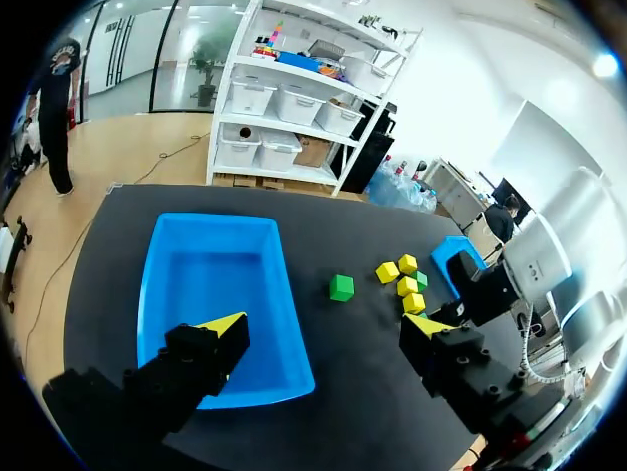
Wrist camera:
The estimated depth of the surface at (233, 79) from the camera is 1047mm.
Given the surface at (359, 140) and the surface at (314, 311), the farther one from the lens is the surface at (359, 140).
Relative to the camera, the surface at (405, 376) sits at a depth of 262mm.
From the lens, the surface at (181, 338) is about 63mm away.
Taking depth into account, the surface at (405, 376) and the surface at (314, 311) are 191mm apart.
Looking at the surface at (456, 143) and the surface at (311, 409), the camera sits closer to the surface at (311, 409).
